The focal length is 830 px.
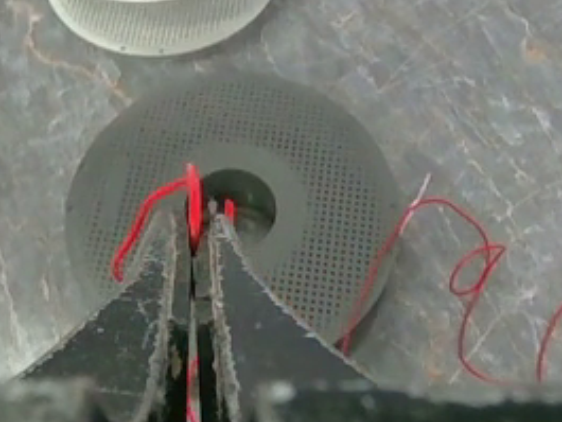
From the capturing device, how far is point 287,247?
48.7 centimetres

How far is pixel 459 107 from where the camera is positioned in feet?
2.001

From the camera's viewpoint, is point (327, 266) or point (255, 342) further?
point (327, 266)

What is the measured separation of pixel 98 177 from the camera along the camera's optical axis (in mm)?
506

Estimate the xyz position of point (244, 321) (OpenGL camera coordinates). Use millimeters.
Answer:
(-4, -13, -97)

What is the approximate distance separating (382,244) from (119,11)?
0.861 feet

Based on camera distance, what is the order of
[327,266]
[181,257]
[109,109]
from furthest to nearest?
[109,109] > [327,266] > [181,257]

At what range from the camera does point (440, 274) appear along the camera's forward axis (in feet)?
1.812

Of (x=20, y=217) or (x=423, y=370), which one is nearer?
(x=423, y=370)

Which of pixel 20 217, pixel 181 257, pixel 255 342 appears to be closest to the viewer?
pixel 255 342

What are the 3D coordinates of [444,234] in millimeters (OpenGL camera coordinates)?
(107, -14, -565)

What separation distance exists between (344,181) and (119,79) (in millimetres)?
211

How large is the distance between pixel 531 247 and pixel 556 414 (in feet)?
1.798

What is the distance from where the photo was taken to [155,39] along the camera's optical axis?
0.614 m

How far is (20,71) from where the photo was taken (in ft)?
2.041

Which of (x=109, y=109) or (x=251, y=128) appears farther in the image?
(x=109, y=109)

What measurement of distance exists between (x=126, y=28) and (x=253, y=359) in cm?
55.4

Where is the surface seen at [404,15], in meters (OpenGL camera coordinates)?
(0.095, 0.153, -0.647)

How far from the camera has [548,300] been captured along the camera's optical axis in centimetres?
54.5

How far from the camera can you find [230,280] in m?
0.107

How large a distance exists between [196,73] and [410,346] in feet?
0.831

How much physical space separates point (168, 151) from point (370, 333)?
170mm

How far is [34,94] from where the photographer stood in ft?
2.007
